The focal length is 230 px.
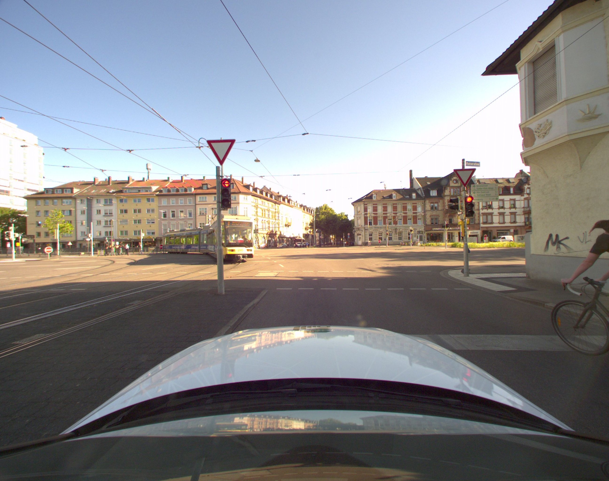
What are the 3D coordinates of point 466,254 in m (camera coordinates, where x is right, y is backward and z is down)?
(13.70, -19.77, 1.30)

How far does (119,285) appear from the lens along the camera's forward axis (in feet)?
25.8

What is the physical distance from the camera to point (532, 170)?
7487 millimetres

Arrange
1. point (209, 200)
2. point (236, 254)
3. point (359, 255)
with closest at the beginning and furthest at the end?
point (236, 254) → point (359, 255) → point (209, 200)

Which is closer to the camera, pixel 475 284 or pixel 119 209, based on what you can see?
pixel 475 284

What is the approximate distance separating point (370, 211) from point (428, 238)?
16.1 meters

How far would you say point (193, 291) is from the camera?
6.64 m

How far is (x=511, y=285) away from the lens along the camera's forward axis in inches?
277

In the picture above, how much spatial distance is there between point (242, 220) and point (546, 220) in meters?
14.7

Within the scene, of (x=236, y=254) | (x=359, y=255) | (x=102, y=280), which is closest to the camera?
(x=102, y=280)

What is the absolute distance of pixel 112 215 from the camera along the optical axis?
192 feet

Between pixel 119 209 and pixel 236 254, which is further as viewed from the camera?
pixel 119 209

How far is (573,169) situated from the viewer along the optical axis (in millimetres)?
6262

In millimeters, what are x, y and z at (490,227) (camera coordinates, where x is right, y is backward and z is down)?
(45386, -56872, -2793)

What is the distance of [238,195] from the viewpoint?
58.1m

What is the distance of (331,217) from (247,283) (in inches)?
2495

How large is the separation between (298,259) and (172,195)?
2157 inches

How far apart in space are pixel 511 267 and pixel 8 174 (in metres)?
127

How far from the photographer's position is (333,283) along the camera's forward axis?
775 cm

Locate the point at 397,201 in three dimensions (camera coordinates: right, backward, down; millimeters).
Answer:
(22209, -57301, -9430)

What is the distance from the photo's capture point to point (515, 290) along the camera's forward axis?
6.41 m

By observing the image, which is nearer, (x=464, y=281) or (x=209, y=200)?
(x=464, y=281)

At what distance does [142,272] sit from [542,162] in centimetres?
1664
